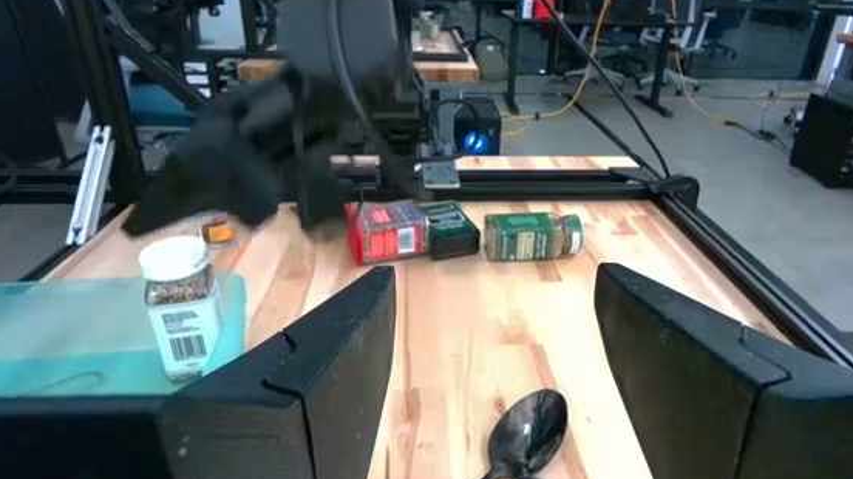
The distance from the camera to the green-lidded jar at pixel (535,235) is 0.57m.
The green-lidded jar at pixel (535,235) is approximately 0.05m in width.
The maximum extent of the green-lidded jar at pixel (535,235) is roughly 0.11m.
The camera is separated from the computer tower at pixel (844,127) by 2.74m.
